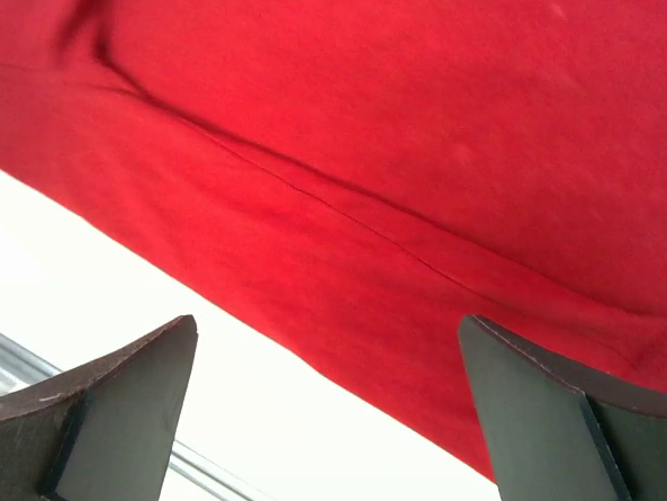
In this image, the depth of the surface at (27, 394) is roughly 8.5 cm.
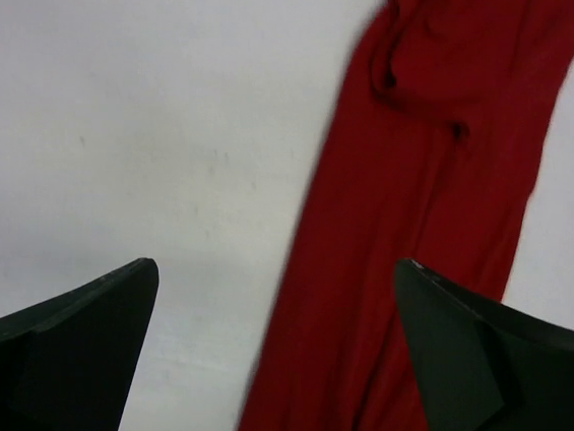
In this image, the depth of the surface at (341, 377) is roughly 31.1 cm.
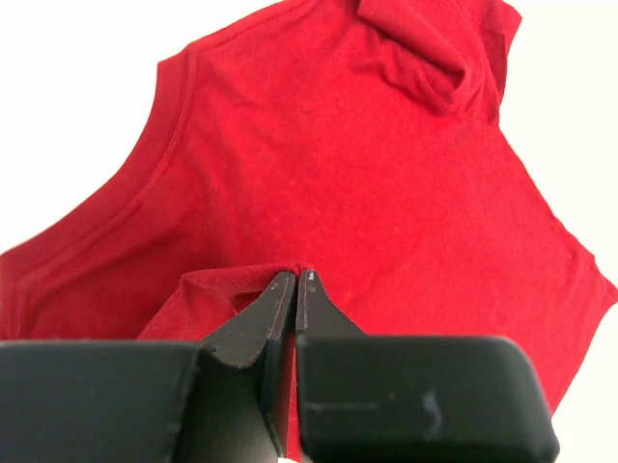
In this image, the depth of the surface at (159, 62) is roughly 23.9 cm.
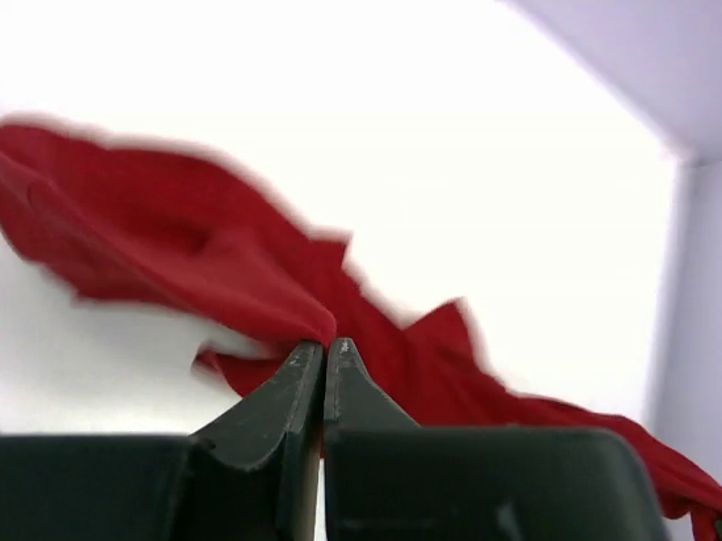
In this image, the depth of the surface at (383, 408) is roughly 9.0 cm.
